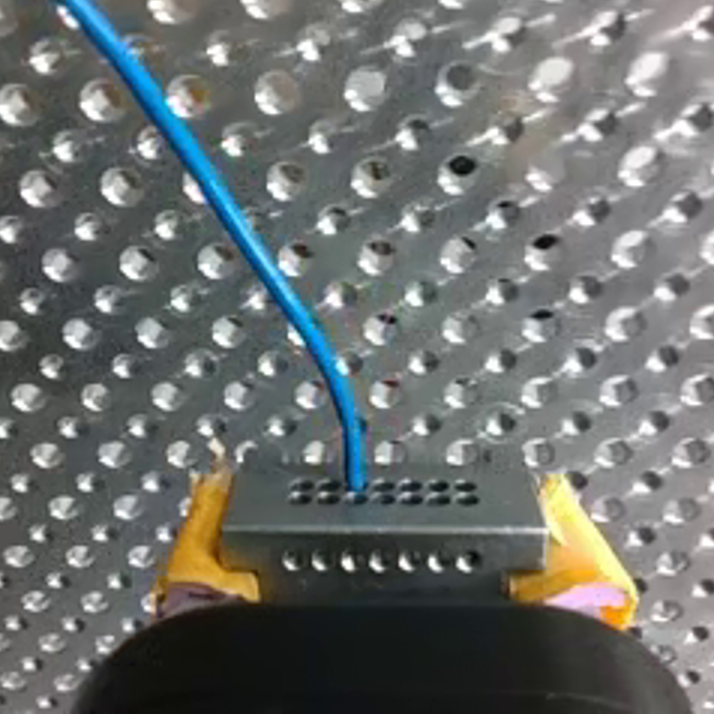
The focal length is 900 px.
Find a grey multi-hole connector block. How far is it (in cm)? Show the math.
Location: (424, 538)
Endpoints: (223, 531), (544, 531)
Apparent size = 544 − 223 = 321 px
True size ≈ 4.0 cm
Distance from the camera = focal length × true size / apparent size = 900 × 4.0 / 321 = 11.2 cm
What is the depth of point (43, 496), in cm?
27.2
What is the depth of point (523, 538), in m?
0.11
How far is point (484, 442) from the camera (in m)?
0.25
